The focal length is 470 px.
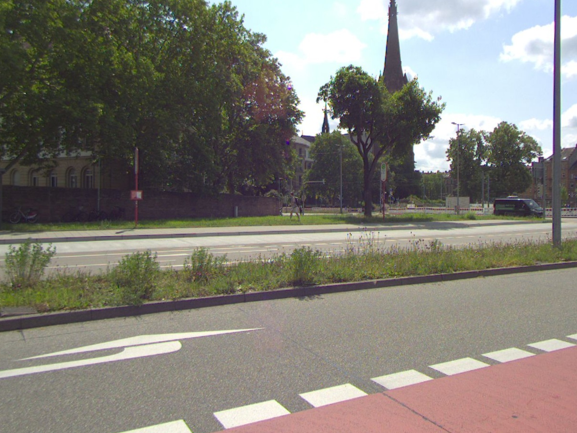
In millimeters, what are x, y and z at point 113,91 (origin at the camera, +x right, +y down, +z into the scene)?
(-11675, -8007, 30798)

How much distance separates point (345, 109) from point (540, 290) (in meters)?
27.3

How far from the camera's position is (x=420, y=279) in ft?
27.1

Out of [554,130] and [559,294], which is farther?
[554,130]

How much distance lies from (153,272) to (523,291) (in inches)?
234

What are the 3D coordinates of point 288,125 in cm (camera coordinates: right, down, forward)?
(-5, -876, 4675)

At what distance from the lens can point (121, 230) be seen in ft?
62.9

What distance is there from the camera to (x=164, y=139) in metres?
39.4

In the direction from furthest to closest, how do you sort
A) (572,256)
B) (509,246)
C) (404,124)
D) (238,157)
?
(238,157), (404,124), (509,246), (572,256)

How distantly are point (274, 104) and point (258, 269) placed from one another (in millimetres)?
39674

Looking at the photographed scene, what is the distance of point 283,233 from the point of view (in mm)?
20537

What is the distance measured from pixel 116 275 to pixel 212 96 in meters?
27.5

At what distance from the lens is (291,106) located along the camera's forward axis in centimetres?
4549

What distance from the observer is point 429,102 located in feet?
111

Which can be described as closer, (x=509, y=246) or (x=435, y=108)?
(x=509, y=246)

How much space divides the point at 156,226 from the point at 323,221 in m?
9.15

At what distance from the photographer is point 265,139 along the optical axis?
1782 inches

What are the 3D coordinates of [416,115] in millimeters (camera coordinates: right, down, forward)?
(9201, -6943, 33536)

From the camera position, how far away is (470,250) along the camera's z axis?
35.3 feet

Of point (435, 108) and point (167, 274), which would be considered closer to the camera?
point (167, 274)

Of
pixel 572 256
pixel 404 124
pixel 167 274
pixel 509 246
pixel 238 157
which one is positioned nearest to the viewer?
pixel 167 274

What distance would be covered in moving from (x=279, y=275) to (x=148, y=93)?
28392 mm

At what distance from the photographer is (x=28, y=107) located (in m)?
26.3
